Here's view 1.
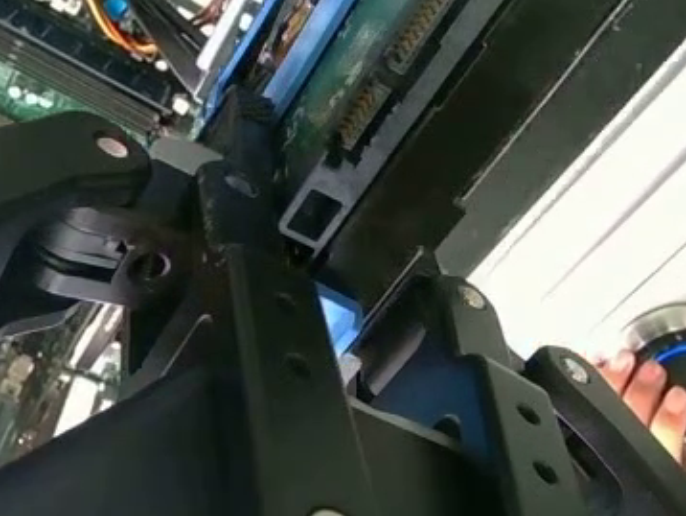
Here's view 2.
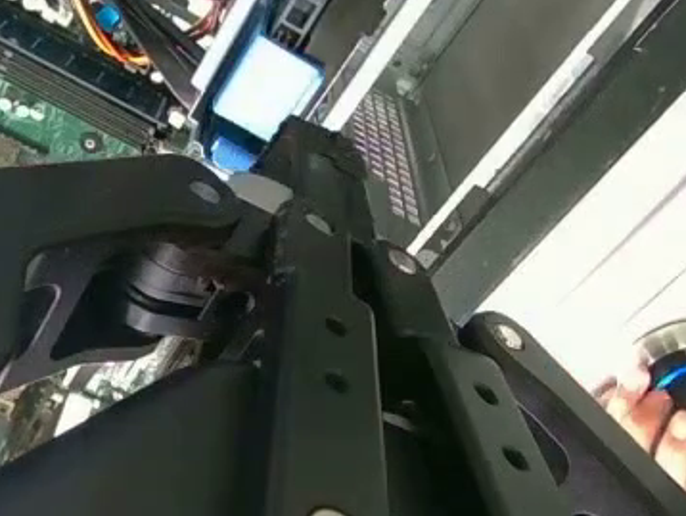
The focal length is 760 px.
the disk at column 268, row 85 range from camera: 207 millimeters
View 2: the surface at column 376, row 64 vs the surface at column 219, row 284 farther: the surface at column 376, row 64
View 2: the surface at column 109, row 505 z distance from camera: 64 millimeters
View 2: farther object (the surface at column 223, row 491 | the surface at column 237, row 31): the surface at column 237, row 31
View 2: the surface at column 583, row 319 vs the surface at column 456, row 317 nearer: the surface at column 456, row 317
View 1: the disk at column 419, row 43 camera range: 112 millimeters
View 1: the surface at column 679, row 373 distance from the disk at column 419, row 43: 400 millimeters
